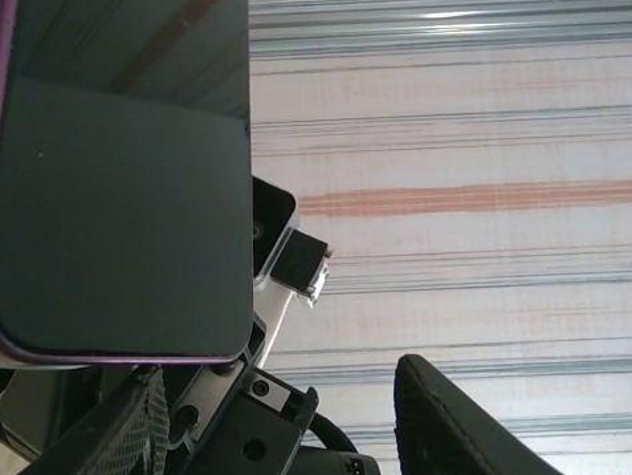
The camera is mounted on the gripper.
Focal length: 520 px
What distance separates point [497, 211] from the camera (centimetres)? 72.2 cm
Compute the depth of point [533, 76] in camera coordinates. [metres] 0.743 m
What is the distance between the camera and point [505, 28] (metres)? 0.733 m
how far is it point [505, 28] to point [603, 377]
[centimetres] 48.6 cm
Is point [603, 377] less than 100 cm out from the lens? Yes
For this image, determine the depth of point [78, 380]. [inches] 5.3 in
